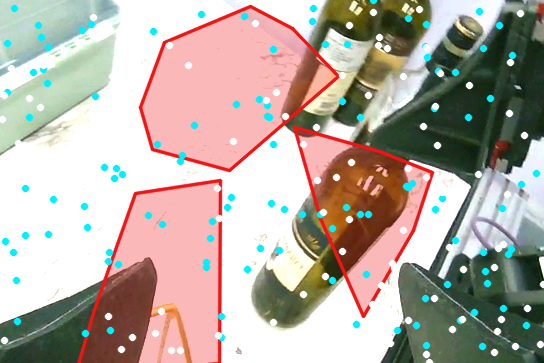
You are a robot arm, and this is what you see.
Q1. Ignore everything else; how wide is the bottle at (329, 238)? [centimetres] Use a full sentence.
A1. The true width of the bottle at (329, 238) is 6.8 cm.

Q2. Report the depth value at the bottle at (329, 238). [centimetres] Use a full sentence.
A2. The distance between the lens and the bottle at (329, 238) is 33.9 cm.

